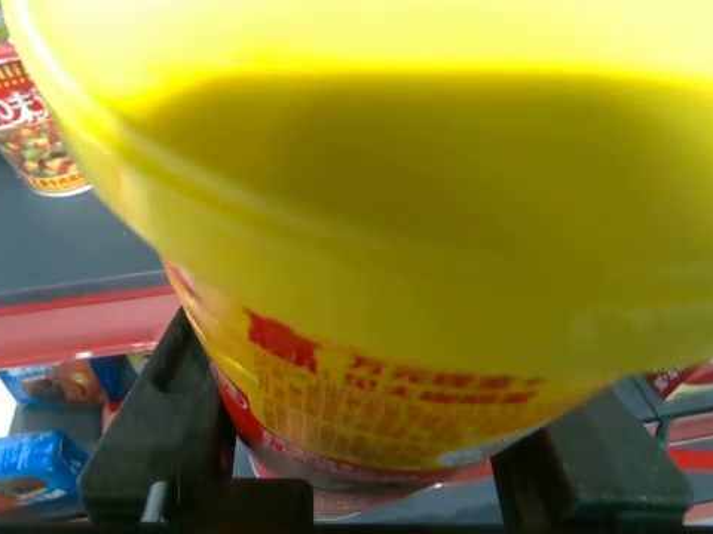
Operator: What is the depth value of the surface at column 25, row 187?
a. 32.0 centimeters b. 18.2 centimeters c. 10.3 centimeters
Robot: a
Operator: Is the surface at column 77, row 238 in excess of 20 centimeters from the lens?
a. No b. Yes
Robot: b
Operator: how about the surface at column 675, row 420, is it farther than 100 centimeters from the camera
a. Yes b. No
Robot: b
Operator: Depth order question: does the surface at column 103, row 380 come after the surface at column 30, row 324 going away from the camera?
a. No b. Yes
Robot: b
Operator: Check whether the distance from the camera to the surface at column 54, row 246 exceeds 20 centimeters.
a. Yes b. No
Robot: a
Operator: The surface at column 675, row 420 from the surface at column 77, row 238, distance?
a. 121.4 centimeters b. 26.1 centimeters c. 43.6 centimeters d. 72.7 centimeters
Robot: d
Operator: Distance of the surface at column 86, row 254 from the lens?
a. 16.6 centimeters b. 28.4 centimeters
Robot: b
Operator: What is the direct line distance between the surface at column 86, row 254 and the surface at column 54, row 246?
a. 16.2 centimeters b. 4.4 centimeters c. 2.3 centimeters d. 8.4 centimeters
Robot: c
